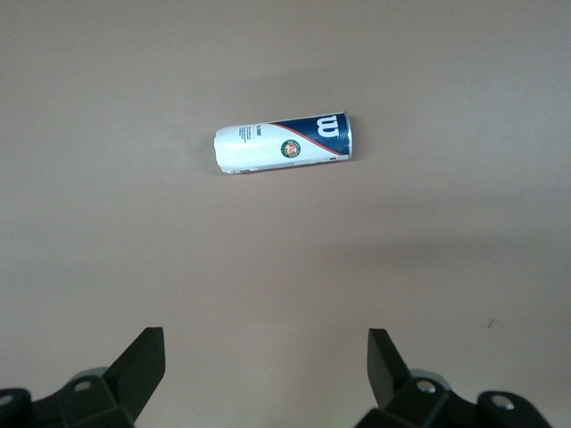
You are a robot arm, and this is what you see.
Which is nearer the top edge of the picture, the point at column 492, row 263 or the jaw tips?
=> The point at column 492, row 263
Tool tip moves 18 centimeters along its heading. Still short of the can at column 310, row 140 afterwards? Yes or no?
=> Yes
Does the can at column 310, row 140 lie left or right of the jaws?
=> Right
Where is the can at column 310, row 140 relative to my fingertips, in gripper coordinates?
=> 4.2 centimeters right, 14.7 centimeters up, 37.0 centimeters forward
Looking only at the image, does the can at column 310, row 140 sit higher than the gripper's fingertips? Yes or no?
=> Yes
